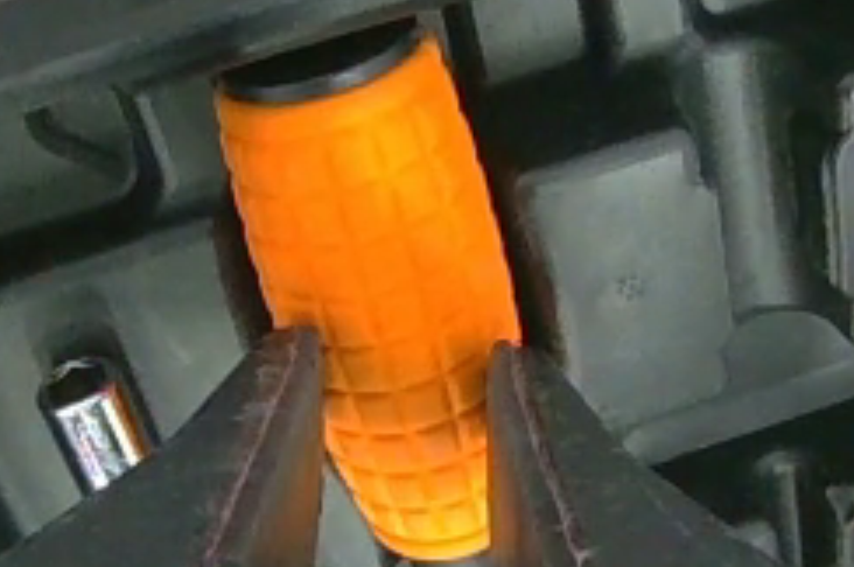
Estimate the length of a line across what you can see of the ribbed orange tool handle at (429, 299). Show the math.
Real size ≈ 2.1 cm
Edge pixels: (319, 331), (508, 278)
Apparent size = √((508 − 319)² + (331 − 278)²) = 196 px
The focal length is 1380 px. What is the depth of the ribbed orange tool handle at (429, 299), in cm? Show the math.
Distance from the camera = focal length × real size ÷ apparent size = 1380 × 2.1 ÷ 196 = 14.8 cm
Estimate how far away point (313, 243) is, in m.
0.140
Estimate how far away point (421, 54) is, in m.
0.137
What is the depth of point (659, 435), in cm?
18.6
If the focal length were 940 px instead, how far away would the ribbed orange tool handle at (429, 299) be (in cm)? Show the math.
Distance from the camera = focal length × real size ÷ apparent size = 940 × 2.1 ÷ 196 = 10.1 cm
